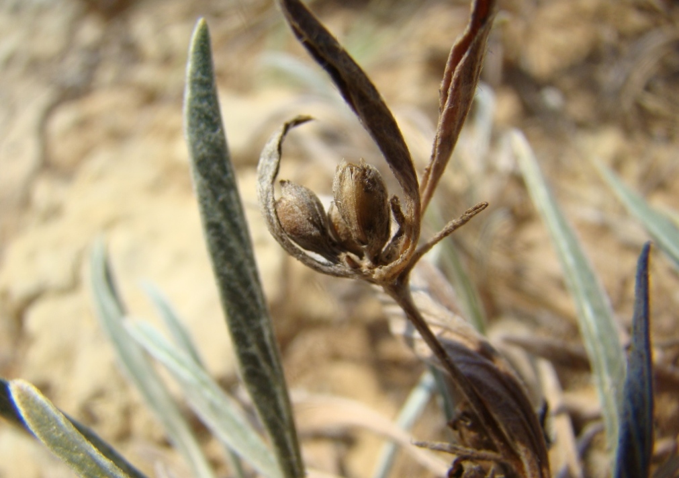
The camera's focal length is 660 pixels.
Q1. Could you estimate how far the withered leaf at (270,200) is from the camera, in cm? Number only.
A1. 4.7

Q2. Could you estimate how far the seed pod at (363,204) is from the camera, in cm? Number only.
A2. 4.7

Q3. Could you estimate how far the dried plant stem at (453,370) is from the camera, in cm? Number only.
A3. 5.4

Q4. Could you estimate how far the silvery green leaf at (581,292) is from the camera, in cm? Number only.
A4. 7.7

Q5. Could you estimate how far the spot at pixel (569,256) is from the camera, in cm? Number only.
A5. 7.9

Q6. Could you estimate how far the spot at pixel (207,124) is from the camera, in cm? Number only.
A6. 6.1

